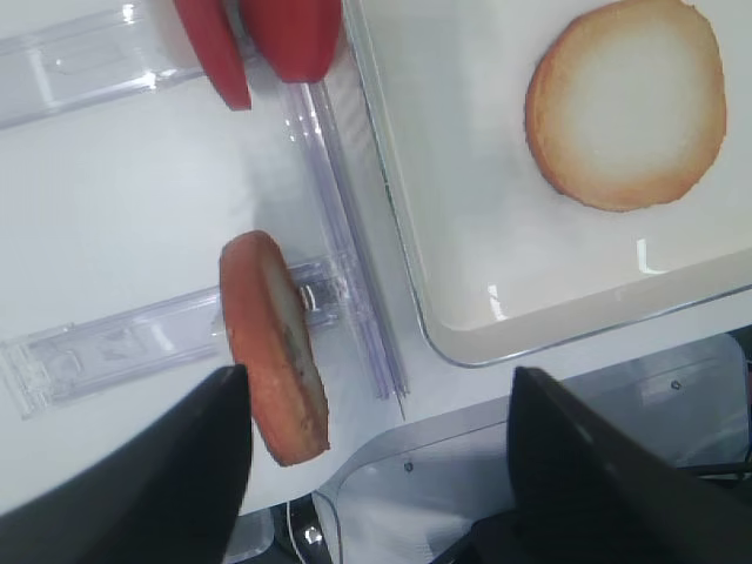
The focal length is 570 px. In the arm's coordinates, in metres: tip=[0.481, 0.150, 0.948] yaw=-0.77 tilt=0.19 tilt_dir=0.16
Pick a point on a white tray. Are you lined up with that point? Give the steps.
White tray: pixel (521, 269)
Spot straight below the gripper: (337, 238)
Gap right in the picture: about 0.097 m
Gap up in the picture: about -0.021 m
Picture right, in the arm's axes = (cos(yaw), sin(yaw)) = (cos(-0.77), sin(-0.77)) = (0.718, -0.696)
Picture up, in the arm's axes = (-sin(yaw), cos(yaw)) = (0.696, 0.718)
Move = gap right * picture right + gap up * picture up = 0.097 * (0.718, -0.696) + (-0.021) * (0.696, 0.718) = (0.055, -0.083) m
New position = tip + move = (0.481, 0.150) + (0.055, -0.083) = (0.536, 0.067) m
Distance to move = sqrt(0.055^2 + (-0.083)^2) = 0.100 m
Lined up (within 0.02 m)? 0.100 >= 0.02, so no
